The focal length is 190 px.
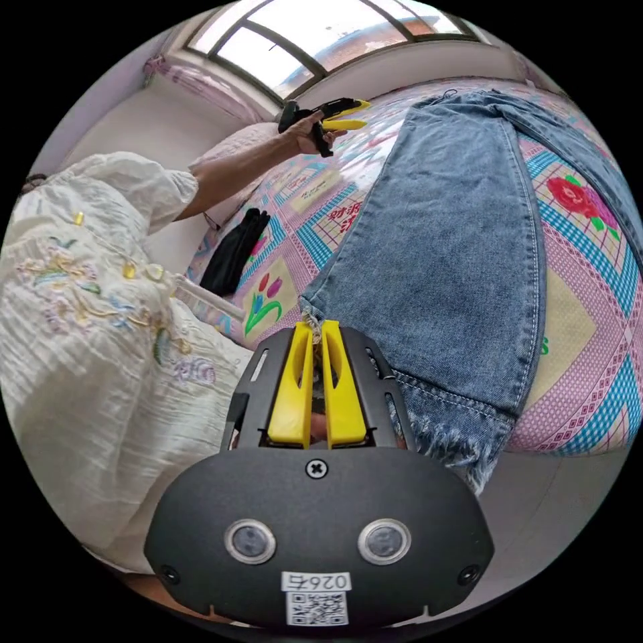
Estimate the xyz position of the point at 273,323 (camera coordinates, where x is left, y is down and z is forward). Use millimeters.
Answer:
(83, -4, 312)

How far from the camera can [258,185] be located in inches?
45.92

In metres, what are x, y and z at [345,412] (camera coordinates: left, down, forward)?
(-0.009, 0.033, 0.067)

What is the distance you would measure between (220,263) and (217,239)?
0.93 m

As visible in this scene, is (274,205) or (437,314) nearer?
(437,314)

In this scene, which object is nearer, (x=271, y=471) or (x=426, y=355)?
(x=271, y=471)

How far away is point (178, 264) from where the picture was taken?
1380mm

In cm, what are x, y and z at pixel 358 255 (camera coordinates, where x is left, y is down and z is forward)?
(-4.6, -9.1, 23.4)

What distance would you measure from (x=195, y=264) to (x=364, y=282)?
1.69 meters

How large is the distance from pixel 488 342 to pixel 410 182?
0.847 ft

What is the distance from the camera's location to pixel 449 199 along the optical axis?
0.17m

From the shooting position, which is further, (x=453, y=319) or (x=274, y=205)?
(x=274, y=205)

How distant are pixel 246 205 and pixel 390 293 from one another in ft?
4.41

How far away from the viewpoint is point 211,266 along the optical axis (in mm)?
625

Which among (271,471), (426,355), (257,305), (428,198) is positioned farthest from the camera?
(257,305)

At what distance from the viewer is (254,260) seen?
479 millimetres

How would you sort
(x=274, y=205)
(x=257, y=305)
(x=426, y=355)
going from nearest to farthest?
(x=426, y=355) → (x=257, y=305) → (x=274, y=205)

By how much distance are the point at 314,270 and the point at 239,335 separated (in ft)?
0.72

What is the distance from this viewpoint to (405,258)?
0.628 feet

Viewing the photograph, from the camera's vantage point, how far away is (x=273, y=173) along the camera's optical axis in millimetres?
1037

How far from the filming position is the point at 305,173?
0.58 metres

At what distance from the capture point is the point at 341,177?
36.9 centimetres

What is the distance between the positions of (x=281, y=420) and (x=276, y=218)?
0.60 meters
